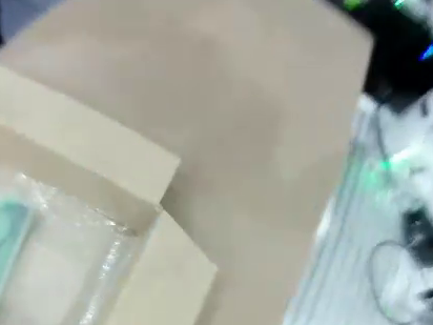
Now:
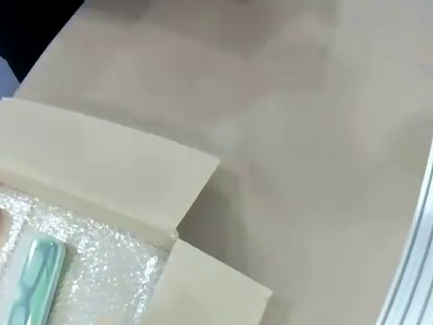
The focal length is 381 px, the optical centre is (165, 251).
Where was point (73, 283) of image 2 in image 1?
[37, 246]
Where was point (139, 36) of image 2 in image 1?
[119, 44]
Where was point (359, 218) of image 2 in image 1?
[279, 225]
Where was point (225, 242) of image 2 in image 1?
hidden
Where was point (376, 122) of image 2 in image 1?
[297, 156]
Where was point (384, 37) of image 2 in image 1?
[311, 93]
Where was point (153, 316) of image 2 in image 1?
[142, 270]
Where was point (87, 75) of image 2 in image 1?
[70, 65]
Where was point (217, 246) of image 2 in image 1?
hidden
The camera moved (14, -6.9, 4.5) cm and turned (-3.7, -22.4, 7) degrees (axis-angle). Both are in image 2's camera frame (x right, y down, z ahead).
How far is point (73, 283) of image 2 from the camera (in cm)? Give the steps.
Same point in image 1: (37, 246)
Lens distortion: too large to triangulate
Depth by eye ≈ 45.7 cm
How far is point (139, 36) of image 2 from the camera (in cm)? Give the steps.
Same point in image 1: (119, 44)
Lens distortion: too large to triangulate
Depth by eye ≈ 50.9 cm
